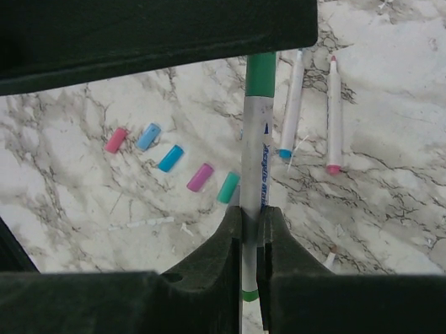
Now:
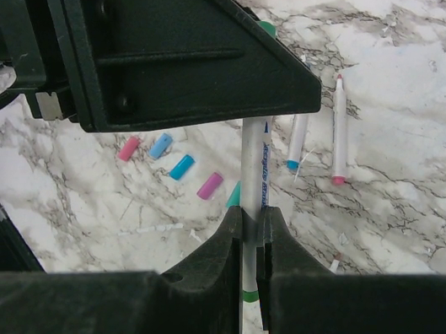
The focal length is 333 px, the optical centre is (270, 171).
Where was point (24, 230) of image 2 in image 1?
[13, 227]
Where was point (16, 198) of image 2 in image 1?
[4, 194]
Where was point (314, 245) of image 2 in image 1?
[310, 238]
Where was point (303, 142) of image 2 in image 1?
[295, 129]
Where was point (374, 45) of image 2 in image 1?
[370, 23]
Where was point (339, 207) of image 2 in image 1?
[334, 198]
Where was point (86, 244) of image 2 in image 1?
[76, 239]
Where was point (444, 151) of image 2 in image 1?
[445, 136]
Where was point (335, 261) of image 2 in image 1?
[331, 254]
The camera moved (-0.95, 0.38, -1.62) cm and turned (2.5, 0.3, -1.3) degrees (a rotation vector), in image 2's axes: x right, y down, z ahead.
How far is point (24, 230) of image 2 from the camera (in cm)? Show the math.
Match in image 1: (13, 227)
Lens distortion: too large to triangulate
Depth ≈ 44.6 cm
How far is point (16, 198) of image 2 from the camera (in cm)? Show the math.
Match in image 1: (4, 194)
Lens distortion: small
With the camera's turn undone = (4, 194) rotated by (-2.5, -0.3, 1.3) degrees = (0, 203)
Disparity in x = 0 - 16 = -16 px
Pixels from centre = 0 - 270 = -270 px
Depth = (focal length · move right - pixels from centre · move ahead) / disparity = (333 · (-0.95) - (-270) · (-1.62)) / (-16) = (-316.35 - 437.4) / (-16) = -753.75 / (-16) = 47.1 cm
